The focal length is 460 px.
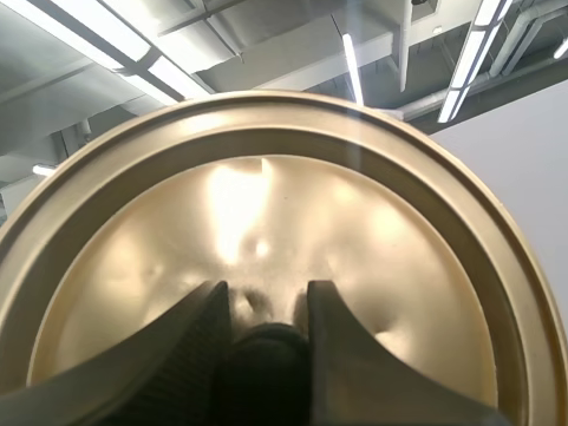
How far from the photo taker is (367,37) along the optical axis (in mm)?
2982

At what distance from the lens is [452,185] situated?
140 millimetres

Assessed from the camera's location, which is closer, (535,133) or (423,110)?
(535,133)

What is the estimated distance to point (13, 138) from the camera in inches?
116.99

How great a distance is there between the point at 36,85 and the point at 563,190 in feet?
8.58

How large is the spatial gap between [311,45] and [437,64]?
147.5 cm

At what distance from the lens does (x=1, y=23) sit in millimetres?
2082

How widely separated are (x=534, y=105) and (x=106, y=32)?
113.8 centimetres

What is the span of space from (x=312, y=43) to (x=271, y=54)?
286 millimetres

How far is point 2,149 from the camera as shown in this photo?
3051mm

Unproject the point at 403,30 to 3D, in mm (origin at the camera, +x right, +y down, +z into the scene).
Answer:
(807, -1240, 2989)

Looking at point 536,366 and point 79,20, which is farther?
point 79,20

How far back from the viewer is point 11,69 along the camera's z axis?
237.7cm

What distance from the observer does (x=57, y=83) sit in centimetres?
255.1

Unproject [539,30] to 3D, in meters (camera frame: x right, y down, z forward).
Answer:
(2.059, -1.479, 3.469)

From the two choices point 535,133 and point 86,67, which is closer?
point 535,133

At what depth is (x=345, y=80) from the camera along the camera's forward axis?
3.59m

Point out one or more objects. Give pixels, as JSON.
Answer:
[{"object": "gold lid", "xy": [287, 188]}]
